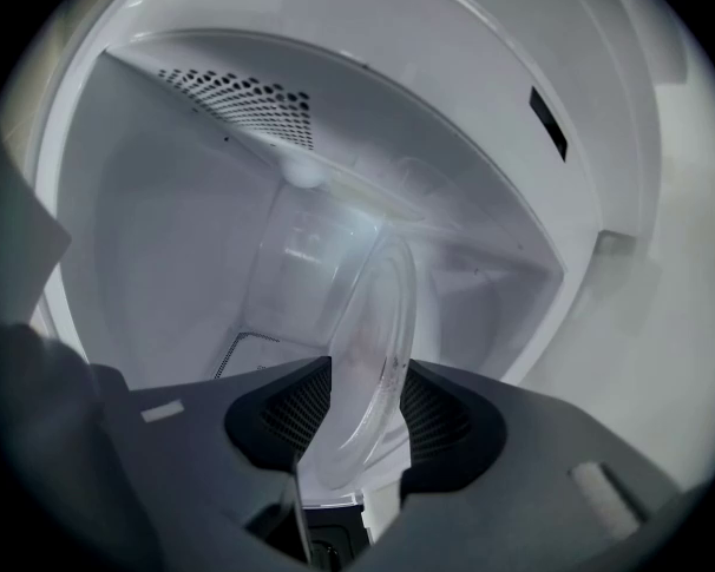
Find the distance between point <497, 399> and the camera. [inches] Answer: 1.9 inches
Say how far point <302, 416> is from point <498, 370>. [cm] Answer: 9.9 centimetres
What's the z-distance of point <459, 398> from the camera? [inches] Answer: 2.1 inches
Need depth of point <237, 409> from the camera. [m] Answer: 0.045 metres
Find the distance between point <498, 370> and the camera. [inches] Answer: 2.9 inches
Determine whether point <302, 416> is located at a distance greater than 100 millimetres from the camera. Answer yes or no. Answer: no
